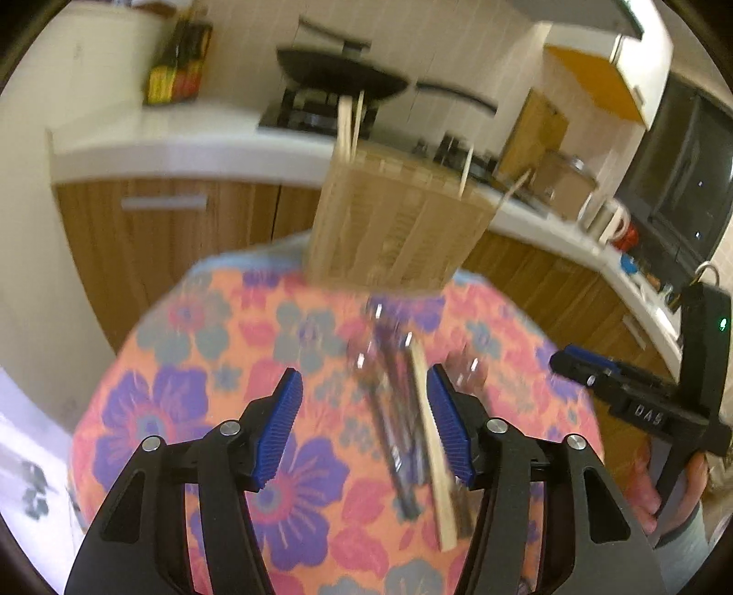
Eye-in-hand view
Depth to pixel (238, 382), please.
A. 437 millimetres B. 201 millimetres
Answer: B.
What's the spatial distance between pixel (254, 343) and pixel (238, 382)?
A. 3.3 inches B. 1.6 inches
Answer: B.
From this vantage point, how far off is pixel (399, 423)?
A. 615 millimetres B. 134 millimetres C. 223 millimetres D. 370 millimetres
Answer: C.
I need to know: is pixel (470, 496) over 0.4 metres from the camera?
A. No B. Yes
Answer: A.
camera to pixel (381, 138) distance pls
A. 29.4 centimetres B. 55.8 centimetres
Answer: B.
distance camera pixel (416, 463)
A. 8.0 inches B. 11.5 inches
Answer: A.
